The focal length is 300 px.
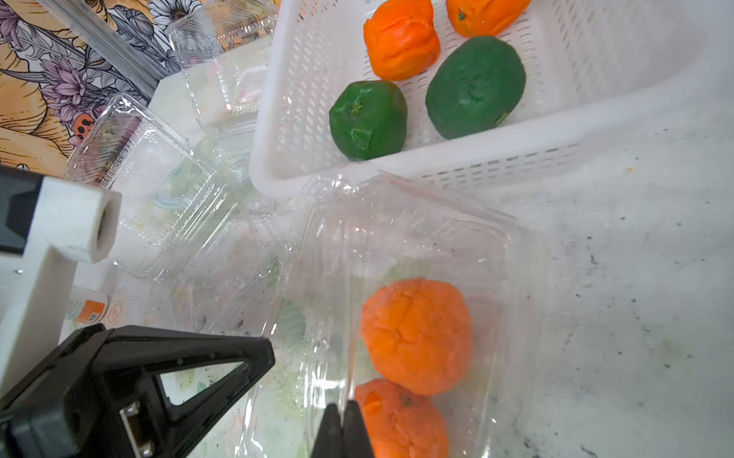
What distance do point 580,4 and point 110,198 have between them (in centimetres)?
35.5

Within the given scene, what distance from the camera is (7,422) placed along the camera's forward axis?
9.0cm

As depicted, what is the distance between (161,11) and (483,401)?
29.28 inches

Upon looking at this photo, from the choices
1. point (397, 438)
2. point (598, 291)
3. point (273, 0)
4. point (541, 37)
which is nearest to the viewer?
point (397, 438)

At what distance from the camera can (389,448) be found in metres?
0.170

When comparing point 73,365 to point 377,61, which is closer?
point 73,365

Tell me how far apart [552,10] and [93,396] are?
1.370 ft

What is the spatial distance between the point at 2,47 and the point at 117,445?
29.15 inches

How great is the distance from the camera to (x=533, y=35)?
0.300m

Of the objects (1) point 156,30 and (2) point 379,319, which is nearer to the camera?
(2) point 379,319

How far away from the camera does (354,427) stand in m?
0.079

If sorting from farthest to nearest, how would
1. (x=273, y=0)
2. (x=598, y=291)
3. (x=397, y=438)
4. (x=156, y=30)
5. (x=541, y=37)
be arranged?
(x=156, y=30), (x=273, y=0), (x=541, y=37), (x=598, y=291), (x=397, y=438)

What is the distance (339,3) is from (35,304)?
397mm

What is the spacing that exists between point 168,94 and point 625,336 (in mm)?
750

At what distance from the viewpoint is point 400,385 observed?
0.627ft

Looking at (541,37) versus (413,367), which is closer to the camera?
(413,367)

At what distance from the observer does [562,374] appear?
0.199 meters

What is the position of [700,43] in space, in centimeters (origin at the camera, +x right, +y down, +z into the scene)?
(15.2, -7.9, 15.8)

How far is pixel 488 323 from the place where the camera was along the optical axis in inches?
8.84

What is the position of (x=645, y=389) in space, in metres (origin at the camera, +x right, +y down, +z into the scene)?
(0.157, 0.085, 0.184)

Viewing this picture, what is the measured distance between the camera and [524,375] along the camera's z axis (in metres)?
0.205

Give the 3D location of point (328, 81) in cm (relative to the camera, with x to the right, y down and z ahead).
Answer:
(-4.2, -14.4, 32.4)

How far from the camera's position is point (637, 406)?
18.3cm
